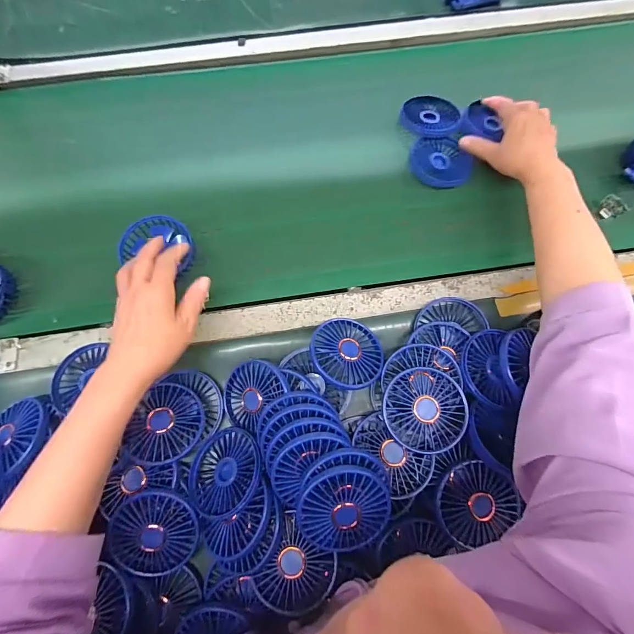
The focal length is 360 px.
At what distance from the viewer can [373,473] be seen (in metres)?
0.34

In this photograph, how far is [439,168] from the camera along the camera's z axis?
1.665 feet

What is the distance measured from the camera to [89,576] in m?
0.30

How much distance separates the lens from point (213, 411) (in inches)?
16.84

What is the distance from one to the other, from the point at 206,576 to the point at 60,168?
617mm

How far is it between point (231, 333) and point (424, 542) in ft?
1.02

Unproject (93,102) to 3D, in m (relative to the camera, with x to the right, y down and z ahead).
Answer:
(-0.357, -0.343, 0.579)

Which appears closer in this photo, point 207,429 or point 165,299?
point 165,299

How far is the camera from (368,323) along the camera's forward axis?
1.490 feet

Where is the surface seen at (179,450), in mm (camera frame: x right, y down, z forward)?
(-147, 142, 386)

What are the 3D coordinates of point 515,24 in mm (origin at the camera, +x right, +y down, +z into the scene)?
(314, -463, 574)

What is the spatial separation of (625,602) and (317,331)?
12.24 inches

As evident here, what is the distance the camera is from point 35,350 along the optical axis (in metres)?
0.44

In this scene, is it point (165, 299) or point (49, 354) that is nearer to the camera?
point (165, 299)

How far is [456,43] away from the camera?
22.18 inches

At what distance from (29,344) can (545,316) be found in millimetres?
589

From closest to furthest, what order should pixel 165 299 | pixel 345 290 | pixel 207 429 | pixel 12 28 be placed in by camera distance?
1. pixel 165 299
2. pixel 207 429
3. pixel 345 290
4. pixel 12 28

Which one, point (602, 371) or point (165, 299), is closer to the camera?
point (602, 371)

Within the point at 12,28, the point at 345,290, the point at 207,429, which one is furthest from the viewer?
the point at 12,28

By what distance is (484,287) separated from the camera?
0.46 meters

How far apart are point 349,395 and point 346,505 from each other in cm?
11.5

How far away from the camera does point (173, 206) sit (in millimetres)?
532

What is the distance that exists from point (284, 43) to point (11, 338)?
58.5 cm
